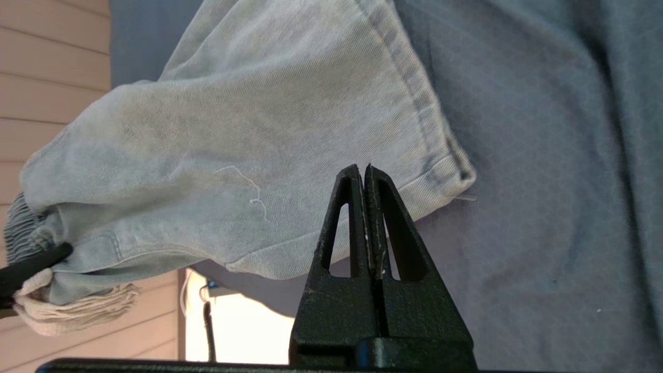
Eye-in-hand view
Operator: Hey, which is nearer the camera, point 235,160 or point 586,232?
[A] point 235,160
[B] point 586,232
Robot: [B] point 586,232
Operator: How much more remote from the camera is point 90,195 than point 502,110?
[A] 0.034 metres
[B] 0.049 metres
[C] 0.098 metres
[D] 0.069 metres
Robot: [C] 0.098 metres
Operator: Can you tell how far point 630,272 is from the camera?
[A] 0.103 metres
[B] 0.177 metres
Robot: [B] 0.177 metres
Operator: Give me the depth of point 519,60.
[A] 0.371 metres
[B] 0.201 metres
Robot: [B] 0.201 metres
